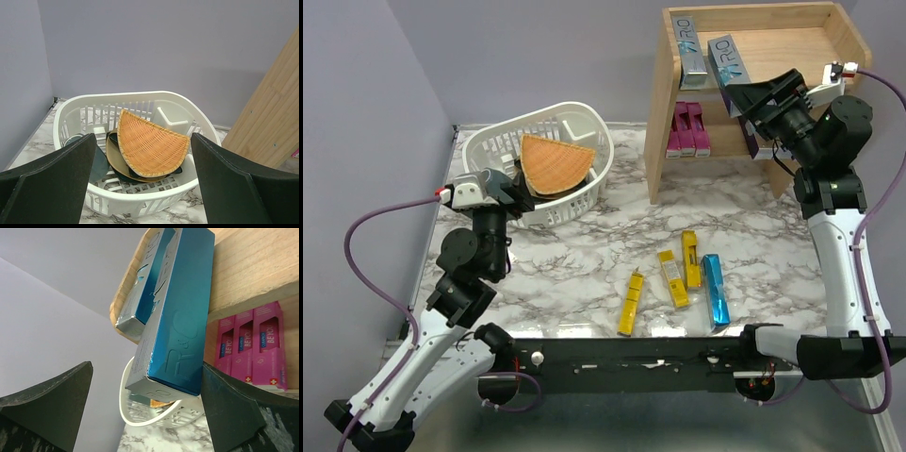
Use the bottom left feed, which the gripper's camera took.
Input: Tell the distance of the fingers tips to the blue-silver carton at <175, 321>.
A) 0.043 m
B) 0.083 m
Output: A) 0.043 m
